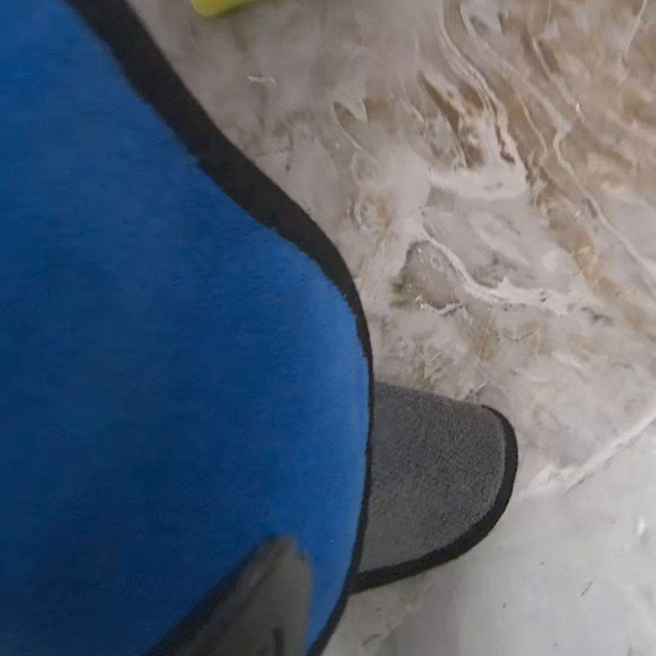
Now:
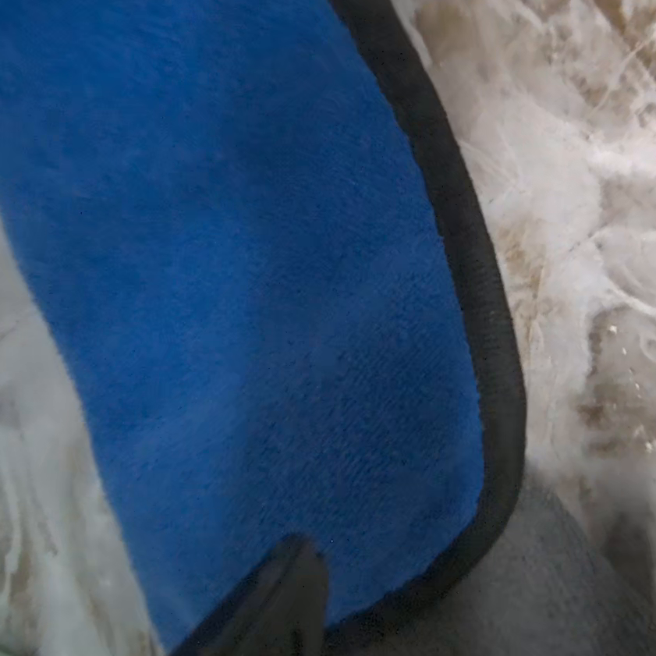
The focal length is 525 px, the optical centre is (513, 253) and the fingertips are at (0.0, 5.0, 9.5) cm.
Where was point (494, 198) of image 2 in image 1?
[379, 182]
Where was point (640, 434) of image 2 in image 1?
[419, 299]
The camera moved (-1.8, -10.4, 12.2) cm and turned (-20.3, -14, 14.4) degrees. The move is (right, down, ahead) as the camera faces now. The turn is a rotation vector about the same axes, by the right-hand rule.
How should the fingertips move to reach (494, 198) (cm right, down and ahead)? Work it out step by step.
Same point in image 1: (379, 182)
Lens distortion: small
With the camera's turn undone = (379, 182) rotated by (20.3, 14, -14.4) degrees = (464, 6)
Disparity in y = 6 - 198 = -192 px
Pixels from centre = 6 - 253 = -247 px
Depth = (focal length * move down - pixels from centre * move ahead) / disparity = (525 * (-10.4) - (-247) * 12.2) / (-192) = (-5460 - (-3013.4)) / (-192) = -2446.6 / (-192) = 12.7 cm
Right of the camera = (x - centre x) * depth / focal length = (494 - 513) * 12.7 / 525 = -0.5 cm
Down from the camera = (y - centre y) * depth / focal length = (198 - 253) * 12.7 / 525 = -1.3 cm
Offset = (right, down, depth) - fingertips = (-0.5, -1.3, 12.7) - (0.0, 5.0, 9.5) = (-0.5, -6.3, 3.2) cm
If I closed now, would that point be between the fingertips? no
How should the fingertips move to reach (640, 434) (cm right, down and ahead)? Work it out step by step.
Same point in image 1: (419, 299)
Lens distortion: small
With the camera's turn undone = (419, 299) rotated by (20.3, 14, -14.4) degrees = (538, 117)
Disparity in y = 117 - 434 = -317 px
Pixels from centre = 117 - 253 = -136 px
Depth = (focal length * move down - pixels from centre * move ahead) / disparity = (525 * (-10.4) - (-136) * 12.2) / (-317) = (-5460 - (-1659.2)) / (-317) = -3800.8 / (-317) = 12.0 cm
Right of the camera: about 2.9 cm
Down from the camera: about 3.9 cm
Offset = (right, down, depth) - fingertips = (2.9, 3.9, 12.0) - (0.0, 5.0, 9.5) = (2.9, -1.1, 2.5) cm
If I closed now, would that point be between the fingertips? no
